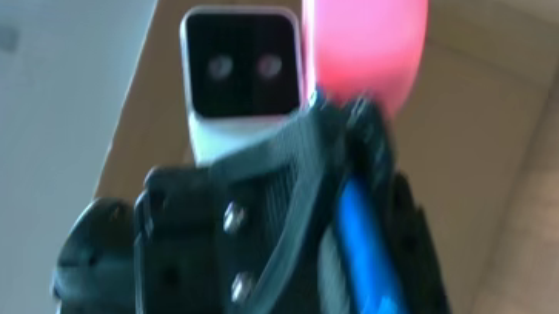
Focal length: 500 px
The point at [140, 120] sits 88.7cm from the camera.
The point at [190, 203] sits 16.5cm from the camera.
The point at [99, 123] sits 243.1cm from the camera.
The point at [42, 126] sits 245.2cm from the camera.
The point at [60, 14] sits 241.7cm from the camera.
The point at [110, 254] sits 23.4cm from the camera.
